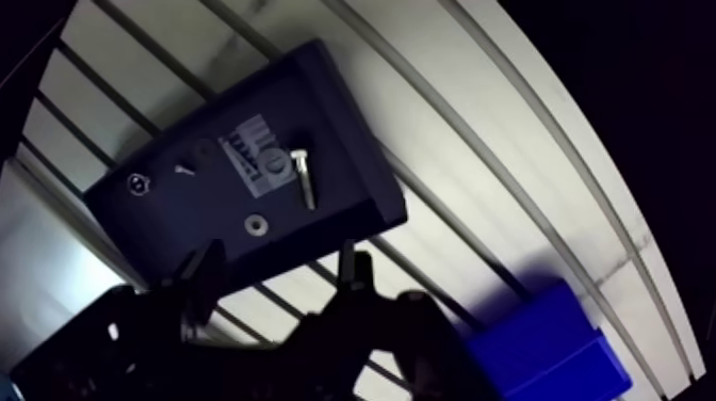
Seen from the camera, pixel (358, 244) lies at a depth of 11.9in.
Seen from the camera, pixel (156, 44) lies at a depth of 9.5in.
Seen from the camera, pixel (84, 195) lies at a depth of 10.1in.
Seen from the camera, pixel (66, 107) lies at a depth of 10.1in.
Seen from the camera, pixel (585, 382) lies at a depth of 12.1in.
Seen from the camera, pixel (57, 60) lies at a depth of 9.4in.
